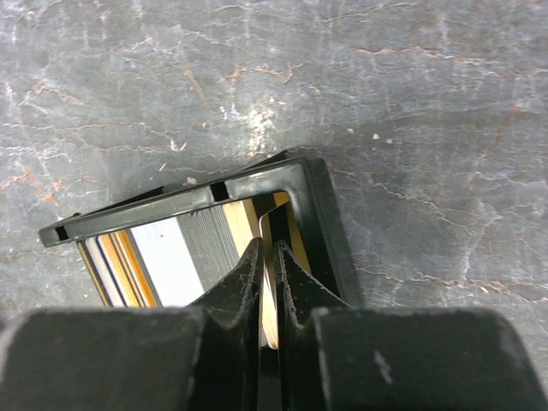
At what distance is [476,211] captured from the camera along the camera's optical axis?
0.173m

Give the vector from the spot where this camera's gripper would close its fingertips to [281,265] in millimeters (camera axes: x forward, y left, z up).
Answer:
(-40, -5, -2)

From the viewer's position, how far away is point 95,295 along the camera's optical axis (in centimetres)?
28.2

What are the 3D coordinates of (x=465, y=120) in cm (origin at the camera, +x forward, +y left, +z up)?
(16.3, -9.5, 4.2)

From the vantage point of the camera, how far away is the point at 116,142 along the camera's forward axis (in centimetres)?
23.2

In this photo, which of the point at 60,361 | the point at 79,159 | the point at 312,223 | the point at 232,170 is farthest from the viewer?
the point at 79,159

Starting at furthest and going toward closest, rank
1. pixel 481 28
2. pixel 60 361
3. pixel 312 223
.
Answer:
pixel 481 28 > pixel 312 223 > pixel 60 361

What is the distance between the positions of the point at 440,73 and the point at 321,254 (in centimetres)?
11.0

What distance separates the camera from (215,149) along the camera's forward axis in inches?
8.24

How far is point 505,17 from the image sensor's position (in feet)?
0.484

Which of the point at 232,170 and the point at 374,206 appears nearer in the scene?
the point at 374,206

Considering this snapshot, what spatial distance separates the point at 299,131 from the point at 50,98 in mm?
185

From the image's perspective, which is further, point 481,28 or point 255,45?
point 255,45

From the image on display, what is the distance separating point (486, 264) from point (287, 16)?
0.169 m

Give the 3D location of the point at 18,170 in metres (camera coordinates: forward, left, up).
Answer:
(0.269, 0.206, 0.029)

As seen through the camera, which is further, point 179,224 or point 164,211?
point 179,224

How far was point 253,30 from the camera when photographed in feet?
0.599

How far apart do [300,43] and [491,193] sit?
125mm

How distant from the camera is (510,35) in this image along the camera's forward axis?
149mm

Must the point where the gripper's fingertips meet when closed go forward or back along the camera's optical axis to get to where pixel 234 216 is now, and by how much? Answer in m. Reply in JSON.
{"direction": "forward", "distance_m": 0.024}

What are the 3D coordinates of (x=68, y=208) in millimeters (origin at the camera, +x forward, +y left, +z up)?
(263, 161, -1)

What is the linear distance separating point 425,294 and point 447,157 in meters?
0.079

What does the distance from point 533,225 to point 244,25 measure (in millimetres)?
183

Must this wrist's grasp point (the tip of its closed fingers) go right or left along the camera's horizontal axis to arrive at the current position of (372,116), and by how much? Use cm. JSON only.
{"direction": "right", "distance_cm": 5.4}

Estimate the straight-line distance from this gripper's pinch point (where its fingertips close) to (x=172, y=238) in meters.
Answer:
0.063

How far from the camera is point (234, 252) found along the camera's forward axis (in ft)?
0.595

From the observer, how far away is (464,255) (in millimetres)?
181
